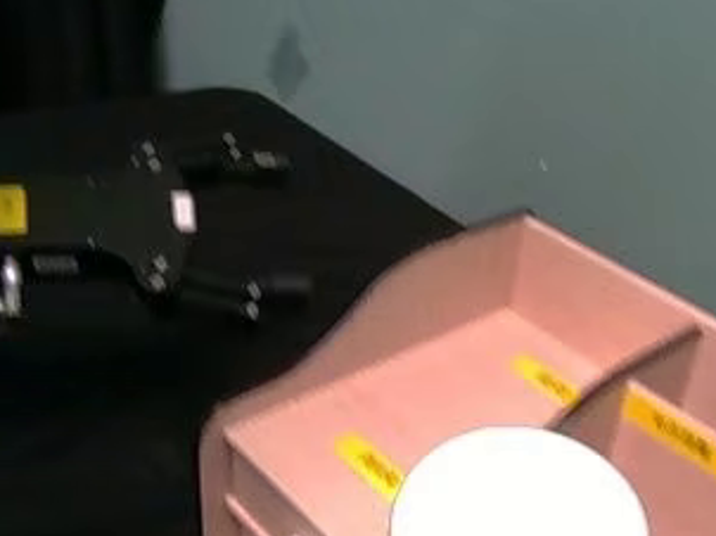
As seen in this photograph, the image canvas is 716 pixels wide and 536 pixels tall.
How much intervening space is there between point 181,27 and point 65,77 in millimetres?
140

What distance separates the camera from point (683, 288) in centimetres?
59.3

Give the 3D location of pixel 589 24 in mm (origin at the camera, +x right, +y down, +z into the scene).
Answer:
(151, -158, 603)

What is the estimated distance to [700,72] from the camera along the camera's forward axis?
54.1 cm

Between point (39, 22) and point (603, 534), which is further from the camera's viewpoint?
point (39, 22)

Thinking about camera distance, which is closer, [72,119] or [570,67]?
[570,67]

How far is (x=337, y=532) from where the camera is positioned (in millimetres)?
346

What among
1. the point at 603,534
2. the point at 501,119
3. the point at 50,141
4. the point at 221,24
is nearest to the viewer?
the point at 603,534

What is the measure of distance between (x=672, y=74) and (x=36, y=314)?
421 mm

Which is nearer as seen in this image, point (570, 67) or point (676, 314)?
point (676, 314)

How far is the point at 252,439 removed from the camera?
38.7cm

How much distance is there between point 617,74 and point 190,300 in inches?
12.96

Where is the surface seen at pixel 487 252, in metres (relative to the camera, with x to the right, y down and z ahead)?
(0.063, -0.007, 0.451)

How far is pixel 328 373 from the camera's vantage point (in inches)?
16.38

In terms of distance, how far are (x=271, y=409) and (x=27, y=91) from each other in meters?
0.79

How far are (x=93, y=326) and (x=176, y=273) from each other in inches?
7.92

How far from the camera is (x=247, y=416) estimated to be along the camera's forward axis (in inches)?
15.55

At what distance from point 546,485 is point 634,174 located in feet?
1.68

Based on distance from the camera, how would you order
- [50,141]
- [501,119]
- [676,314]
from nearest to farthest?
[676,314], [501,119], [50,141]

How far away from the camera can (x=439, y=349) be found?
1.476ft

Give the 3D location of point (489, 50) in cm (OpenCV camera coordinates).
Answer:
(9.8, -15.9, 68.5)

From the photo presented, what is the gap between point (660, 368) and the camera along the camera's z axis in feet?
1.24

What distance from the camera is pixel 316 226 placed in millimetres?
736
